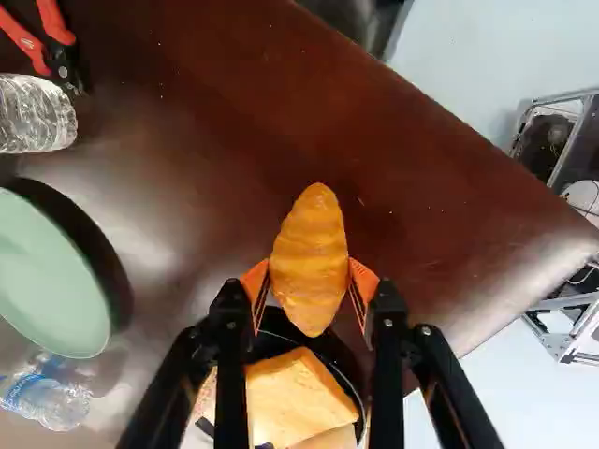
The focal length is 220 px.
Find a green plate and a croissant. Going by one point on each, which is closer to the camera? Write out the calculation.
Green plate: at (52, 299), depth ~ 29.4 cm
Croissant: at (309, 261), depth ~ 16.5 cm
Depths: 16.5 < 29.4
Answer: croissant
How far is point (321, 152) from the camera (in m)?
0.17
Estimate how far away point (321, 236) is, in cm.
16.2
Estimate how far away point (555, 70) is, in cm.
65.3
